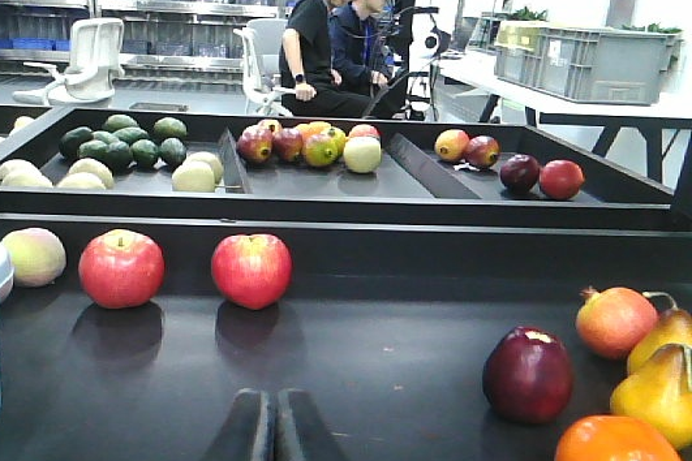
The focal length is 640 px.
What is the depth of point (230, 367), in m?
0.666
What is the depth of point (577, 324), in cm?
71.3
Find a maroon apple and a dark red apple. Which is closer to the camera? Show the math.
Maroon apple: pixel (519, 171), depth ~ 129.8 cm
Dark red apple: pixel (528, 373), depth ~ 56.2 cm
Comparison: 56.2 < 129.8
Answer: dark red apple
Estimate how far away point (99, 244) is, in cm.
75.6
